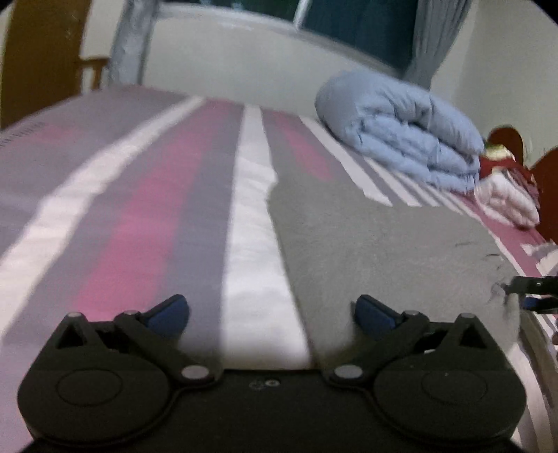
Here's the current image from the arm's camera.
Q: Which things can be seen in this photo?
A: Gripper, bed, striped cover, grey cloth, puffy bundle, curtains, window
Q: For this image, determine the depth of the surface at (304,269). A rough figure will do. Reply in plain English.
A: Looks like 21 cm.
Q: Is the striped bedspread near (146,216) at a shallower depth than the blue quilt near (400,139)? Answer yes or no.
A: yes
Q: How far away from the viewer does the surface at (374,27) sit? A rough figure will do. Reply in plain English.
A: Close to 115 cm.
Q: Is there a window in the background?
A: Yes, there is a window behind the bed.
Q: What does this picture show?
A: A black gripper is held over a bed with a striped cover, with a dark grey cloth lying on it and a puffy blue-grey bundle further back.
